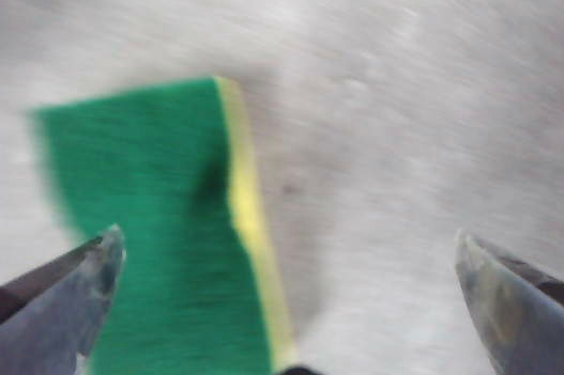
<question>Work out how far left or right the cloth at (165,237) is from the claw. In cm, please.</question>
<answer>left by 4.5 centimeters</answer>
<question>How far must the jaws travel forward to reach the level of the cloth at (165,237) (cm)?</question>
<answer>3.5 centimeters</answer>
